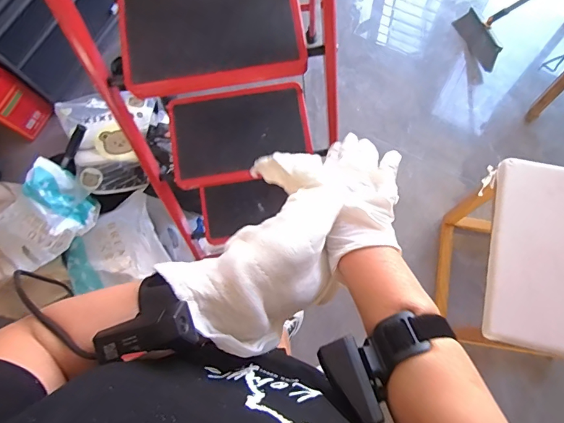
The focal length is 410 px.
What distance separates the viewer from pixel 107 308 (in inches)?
13.16

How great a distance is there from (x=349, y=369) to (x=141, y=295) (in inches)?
6.95

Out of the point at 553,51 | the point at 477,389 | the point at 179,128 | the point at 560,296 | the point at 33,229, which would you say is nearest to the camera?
the point at 477,389

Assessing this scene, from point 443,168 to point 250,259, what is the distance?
115.2 cm

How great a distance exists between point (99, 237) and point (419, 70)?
1229 millimetres

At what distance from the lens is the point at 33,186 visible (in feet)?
3.544

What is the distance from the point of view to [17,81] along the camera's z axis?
4.258ft

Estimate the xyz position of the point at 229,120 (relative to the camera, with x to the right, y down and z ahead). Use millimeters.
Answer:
(-111, -199, 897)

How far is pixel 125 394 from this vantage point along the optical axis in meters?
0.252

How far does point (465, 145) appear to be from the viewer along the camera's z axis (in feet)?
4.452

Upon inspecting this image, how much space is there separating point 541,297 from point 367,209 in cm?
60.9

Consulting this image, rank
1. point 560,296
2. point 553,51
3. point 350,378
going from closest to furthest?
point 350,378, point 560,296, point 553,51

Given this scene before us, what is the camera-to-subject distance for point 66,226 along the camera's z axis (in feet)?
3.721

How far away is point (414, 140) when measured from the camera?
136.9 cm

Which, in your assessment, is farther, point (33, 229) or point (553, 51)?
point (553, 51)

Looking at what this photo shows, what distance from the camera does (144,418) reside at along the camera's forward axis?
9.38 inches

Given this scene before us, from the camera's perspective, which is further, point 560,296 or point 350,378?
point 560,296

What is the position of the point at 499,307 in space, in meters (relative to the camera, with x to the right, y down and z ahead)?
(0.435, 0.192, 0.780)

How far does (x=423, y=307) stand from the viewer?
0.322 meters

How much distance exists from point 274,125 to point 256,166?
433 mm

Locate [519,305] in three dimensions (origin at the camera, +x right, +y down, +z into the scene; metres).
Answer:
(0.473, 0.187, 0.774)

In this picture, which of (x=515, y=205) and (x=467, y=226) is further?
(x=467, y=226)

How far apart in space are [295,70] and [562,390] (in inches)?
45.91
